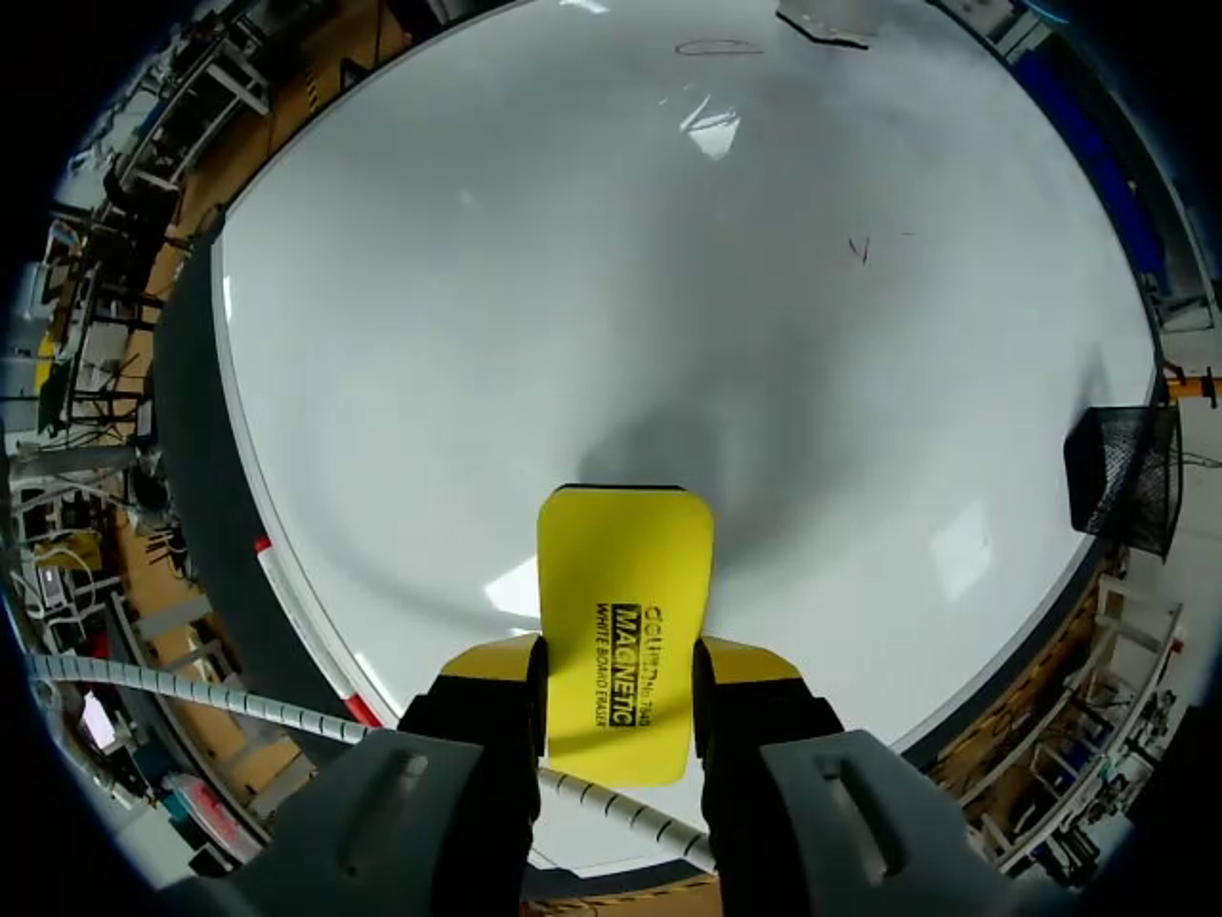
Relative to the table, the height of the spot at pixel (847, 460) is 0cm.
